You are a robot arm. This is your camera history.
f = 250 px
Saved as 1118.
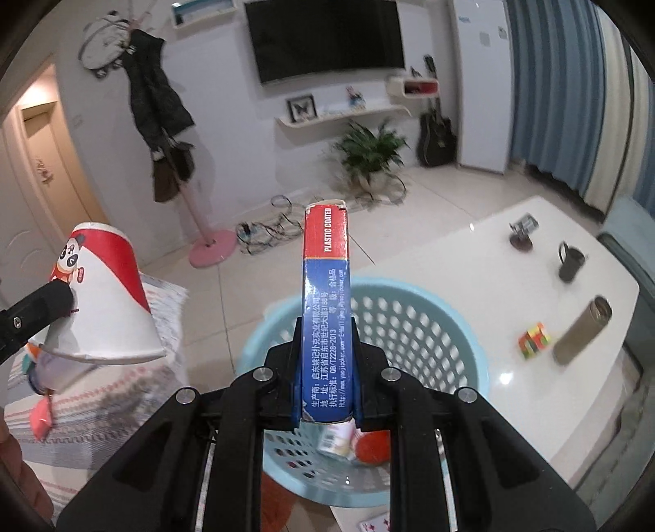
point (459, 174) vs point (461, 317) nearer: Point (461, 317)
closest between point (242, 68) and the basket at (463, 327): The basket at (463, 327)
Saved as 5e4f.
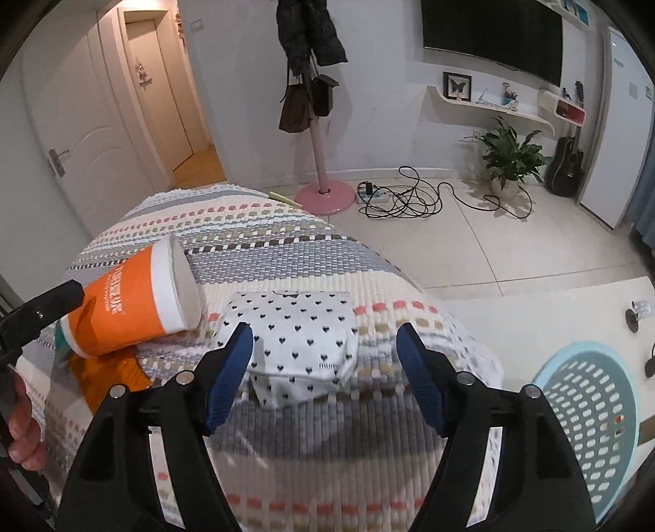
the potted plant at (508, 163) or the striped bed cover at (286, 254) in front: The striped bed cover
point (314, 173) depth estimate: 160.1 cm
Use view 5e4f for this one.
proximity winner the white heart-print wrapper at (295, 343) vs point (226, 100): The white heart-print wrapper at (295, 343)
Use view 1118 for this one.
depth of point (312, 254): 9.3 cm
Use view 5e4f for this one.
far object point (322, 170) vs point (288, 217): Point (322, 170)
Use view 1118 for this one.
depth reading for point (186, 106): 112.8 cm
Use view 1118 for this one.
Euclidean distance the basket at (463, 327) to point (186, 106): 169.0 cm
